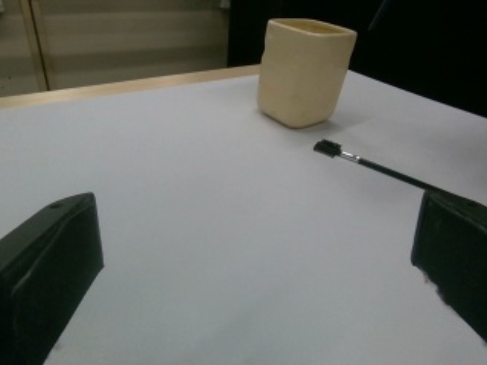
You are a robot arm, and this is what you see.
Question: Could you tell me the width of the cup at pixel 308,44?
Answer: 0.099 metres.

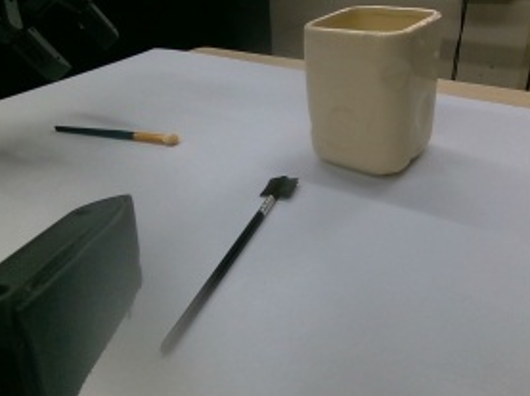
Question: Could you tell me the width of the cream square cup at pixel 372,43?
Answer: 0.096 metres.

